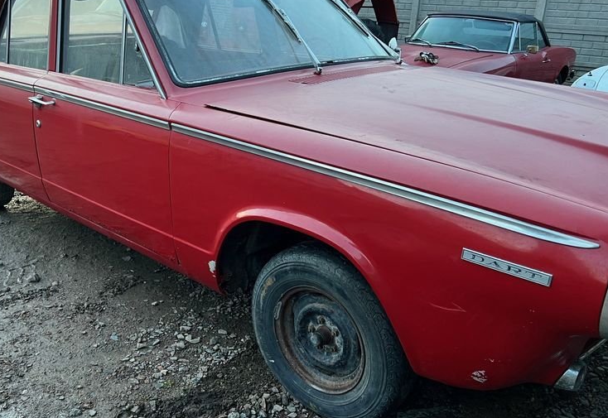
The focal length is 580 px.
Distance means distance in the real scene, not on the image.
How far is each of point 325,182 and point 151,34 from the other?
1.26 meters

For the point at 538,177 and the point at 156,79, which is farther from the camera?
the point at 156,79

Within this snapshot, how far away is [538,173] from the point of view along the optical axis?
6.03ft

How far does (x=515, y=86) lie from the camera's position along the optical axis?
3.04 m

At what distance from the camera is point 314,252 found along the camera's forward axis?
220cm

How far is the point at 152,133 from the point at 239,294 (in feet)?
3.80

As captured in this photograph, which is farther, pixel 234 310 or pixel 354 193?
pixel 234 310

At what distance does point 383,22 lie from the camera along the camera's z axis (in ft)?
34.7

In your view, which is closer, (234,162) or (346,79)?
(234,162)

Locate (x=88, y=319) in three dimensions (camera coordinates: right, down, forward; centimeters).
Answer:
(-115, 59, 302)

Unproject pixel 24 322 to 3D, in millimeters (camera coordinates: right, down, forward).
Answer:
(-1478, 601, 2970)

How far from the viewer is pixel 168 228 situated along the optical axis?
2.64 m

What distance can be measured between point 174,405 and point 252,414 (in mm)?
335

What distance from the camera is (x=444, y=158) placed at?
1.90 m

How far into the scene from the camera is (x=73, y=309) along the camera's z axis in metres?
3.11

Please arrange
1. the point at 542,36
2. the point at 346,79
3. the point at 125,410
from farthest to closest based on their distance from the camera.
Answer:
the point at 542,36 > the point at 346,79 > the point at 125,410

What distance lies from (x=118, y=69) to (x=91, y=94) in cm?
18

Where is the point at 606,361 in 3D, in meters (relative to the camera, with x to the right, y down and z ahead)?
(1.40, 0.71, 2.79)

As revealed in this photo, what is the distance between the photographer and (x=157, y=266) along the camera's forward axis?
11.8 ft

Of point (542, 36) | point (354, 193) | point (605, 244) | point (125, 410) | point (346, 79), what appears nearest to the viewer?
point (605, 244)

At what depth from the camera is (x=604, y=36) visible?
38.8ft

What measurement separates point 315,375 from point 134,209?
3.83 ft

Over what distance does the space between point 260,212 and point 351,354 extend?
67 centimetres
